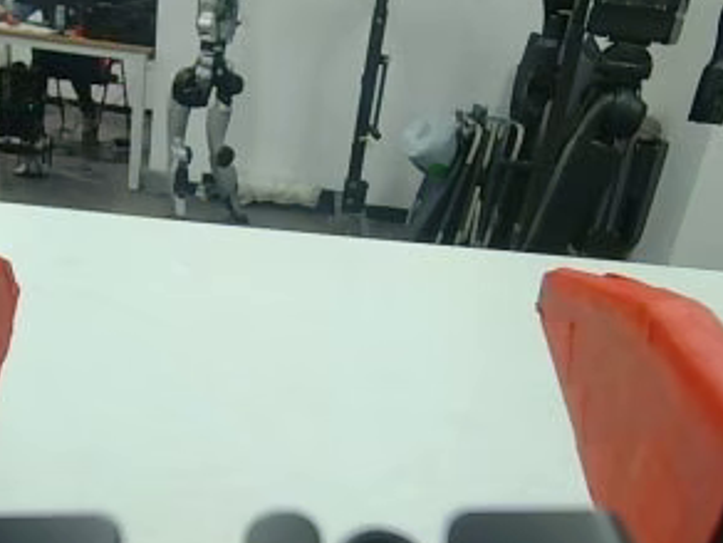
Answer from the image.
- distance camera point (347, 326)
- about 460 millimeters
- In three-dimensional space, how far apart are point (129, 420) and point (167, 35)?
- about 3210 millimeters
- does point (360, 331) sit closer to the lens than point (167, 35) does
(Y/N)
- Y
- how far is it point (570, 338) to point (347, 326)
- about 333 millimeters
